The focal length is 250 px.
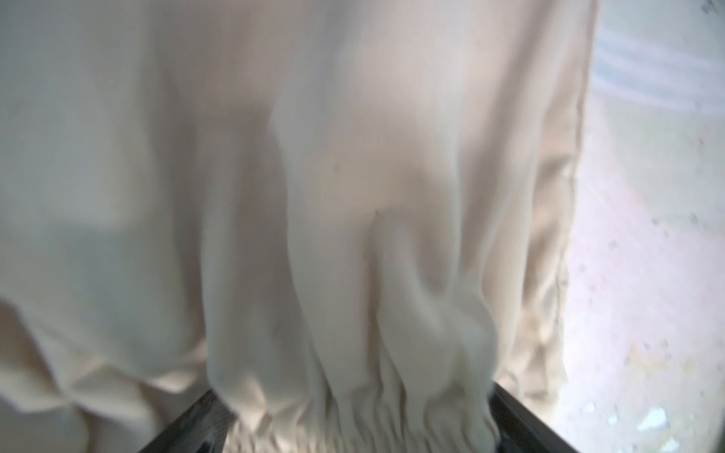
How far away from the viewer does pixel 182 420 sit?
7.5 centimetres

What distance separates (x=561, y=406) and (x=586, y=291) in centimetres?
7.2

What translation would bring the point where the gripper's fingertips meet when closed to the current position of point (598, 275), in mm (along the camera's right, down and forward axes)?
(125, -37, 34)

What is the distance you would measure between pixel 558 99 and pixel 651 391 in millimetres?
186

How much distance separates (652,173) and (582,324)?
0.245 ft

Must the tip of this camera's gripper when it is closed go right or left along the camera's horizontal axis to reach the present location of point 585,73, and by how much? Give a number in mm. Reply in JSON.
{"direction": "right", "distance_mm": 89}

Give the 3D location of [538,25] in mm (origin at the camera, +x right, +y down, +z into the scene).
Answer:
(65, -73, 90)

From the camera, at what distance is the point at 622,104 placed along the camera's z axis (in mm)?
105

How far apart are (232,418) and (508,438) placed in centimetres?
9.2

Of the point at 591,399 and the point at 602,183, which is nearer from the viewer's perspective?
the point at 602,183

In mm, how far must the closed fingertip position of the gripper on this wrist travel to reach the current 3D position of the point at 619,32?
162

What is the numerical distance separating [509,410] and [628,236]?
0.369ft

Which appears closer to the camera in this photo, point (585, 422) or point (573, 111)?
point (573, 111)

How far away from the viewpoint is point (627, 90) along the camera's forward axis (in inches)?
4.07

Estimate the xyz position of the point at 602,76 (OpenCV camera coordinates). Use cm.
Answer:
(9.8, -6.2, 10.0)

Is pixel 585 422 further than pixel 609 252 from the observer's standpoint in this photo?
Yes

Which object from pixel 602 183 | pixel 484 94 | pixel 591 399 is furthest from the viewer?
pixel 591 399

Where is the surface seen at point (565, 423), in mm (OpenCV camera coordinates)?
(133, 104, 158)

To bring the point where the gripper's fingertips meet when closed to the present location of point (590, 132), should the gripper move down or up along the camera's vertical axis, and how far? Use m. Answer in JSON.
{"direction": "up", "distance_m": 0.095}

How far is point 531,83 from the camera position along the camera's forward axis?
9.3cm

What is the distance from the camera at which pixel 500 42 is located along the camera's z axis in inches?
3.54

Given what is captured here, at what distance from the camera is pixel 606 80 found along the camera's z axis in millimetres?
101

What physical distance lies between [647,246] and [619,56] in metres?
0.087

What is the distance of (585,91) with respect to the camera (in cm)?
9.9

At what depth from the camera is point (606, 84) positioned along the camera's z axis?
0.101m

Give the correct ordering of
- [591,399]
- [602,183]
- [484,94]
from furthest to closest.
1. [591,399]
2. [602,183]
3. [484,94]

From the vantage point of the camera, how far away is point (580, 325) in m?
0.136
